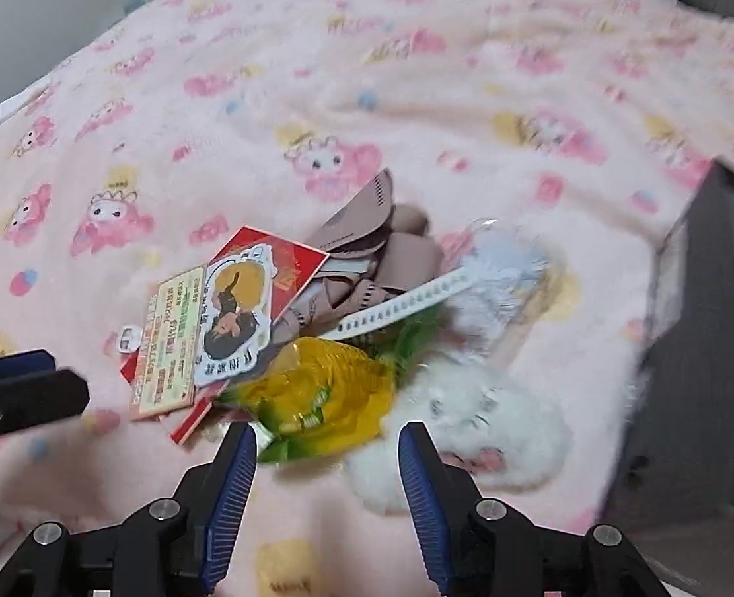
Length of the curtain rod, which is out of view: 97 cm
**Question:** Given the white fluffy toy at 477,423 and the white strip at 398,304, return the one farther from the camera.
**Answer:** the white strip

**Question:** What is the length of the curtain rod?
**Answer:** 97 cm

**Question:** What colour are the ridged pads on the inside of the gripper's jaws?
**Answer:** The ridged pads are blue.

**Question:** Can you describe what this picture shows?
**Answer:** A gripper is held over a small pile of cards, ribbon-like strips, a shiny packet and fluffy items on a bed cover with a cartoon print.

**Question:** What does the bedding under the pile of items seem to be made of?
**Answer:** It seems to be made of soft fabric.

